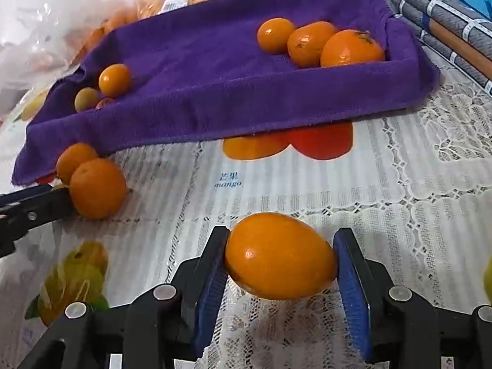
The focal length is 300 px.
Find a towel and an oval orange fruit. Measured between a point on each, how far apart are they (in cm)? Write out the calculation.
Towel: at (184, 79), depth ≈ 25.6 cm
Oval orange fruit: at (275, 255), depth ≈ 9.7 cm
Gap in the image plane ≈ 13.4 cm
Depth gap = 25.6 - 9.7 = 15.9 cm
Distance = sqrt(gap in the image plane^2 + depth gap^2) = sqrt(13.4^2 + 15.9^2) = 20.8 cm
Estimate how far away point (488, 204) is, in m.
0.13
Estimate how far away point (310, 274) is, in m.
0.10
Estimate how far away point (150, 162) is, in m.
0.20
